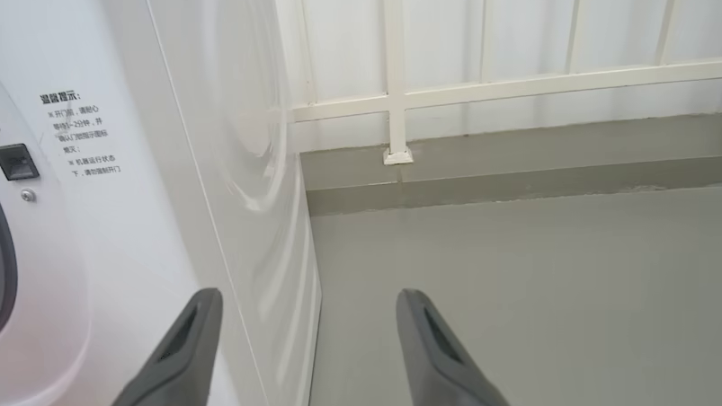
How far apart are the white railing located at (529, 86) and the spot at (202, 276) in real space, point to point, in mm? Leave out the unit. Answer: 1101
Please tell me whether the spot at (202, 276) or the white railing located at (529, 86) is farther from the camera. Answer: white railing located at (529, 86)
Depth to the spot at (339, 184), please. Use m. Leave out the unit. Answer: 1.170
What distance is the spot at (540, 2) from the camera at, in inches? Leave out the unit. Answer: 46.7
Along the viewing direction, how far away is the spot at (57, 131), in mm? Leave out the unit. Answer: 224
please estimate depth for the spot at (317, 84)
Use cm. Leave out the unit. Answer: 126.1
